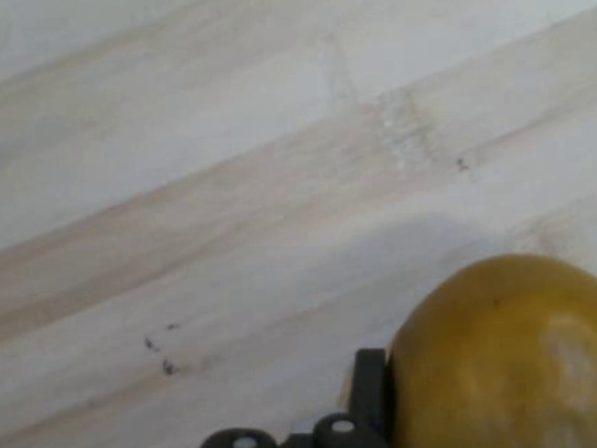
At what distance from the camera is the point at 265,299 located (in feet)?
0.728

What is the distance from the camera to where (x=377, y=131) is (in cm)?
23.0

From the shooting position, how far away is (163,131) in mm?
238

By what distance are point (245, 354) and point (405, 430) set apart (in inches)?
2.90

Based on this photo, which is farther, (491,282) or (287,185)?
(287,185)

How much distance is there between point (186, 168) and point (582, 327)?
125 mm

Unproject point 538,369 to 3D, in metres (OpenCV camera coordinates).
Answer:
(0.042, 0.026, 0.144)

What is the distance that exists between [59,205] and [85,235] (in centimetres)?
1.2

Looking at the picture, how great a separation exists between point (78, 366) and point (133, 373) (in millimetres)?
15

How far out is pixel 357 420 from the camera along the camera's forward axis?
0.138 m

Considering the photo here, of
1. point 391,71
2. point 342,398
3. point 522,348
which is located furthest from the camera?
point 391,71

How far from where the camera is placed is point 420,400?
15.3cm

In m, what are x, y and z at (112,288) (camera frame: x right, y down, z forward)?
(-0.050, 0.018, 0.228)

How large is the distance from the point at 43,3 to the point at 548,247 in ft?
0.535

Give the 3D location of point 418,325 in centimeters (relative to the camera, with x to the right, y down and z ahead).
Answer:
(2.4, 2.0, 16.4)

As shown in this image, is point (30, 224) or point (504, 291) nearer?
point (504, 291)

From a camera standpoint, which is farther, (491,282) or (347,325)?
(347,325)

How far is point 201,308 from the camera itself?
0.224 m

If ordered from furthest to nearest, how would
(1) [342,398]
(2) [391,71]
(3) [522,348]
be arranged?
(2) [391,71] > (1) [342,398] > (3) [522,348]

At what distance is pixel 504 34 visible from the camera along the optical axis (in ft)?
0.760

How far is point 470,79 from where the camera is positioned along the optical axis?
230mm

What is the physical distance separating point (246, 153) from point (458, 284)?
0.089 m

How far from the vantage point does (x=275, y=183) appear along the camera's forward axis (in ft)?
0.754
